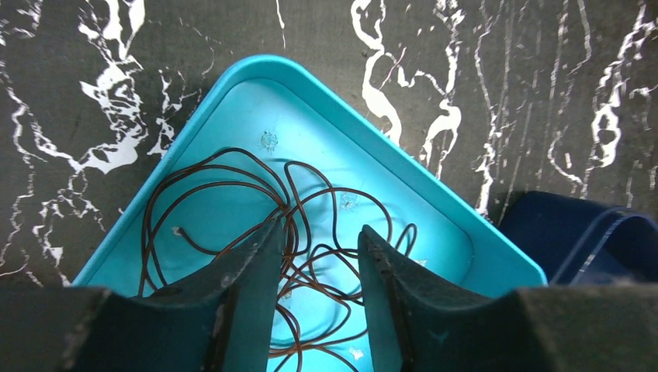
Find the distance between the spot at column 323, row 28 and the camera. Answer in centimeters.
The camera sees the spot at column 323, row 28 at a depth of 17.7 cm.
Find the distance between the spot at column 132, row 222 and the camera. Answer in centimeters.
Relative to the camera, the spot at column 132, row 222 sits at a depth of 16.2 cm.
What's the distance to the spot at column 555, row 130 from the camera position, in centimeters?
The distance between the lens and the spot at column 555, row 130 is 22.1 cm.
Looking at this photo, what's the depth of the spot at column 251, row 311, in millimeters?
Measured from the camera, the spot at column 251, row 311 is 100 mm away.
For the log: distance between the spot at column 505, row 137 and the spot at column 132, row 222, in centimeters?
The actual distance between the spot at column 505, row 137 and the spot at column 132, row 222 is close to 22.1 cm.
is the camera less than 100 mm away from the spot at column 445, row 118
No.
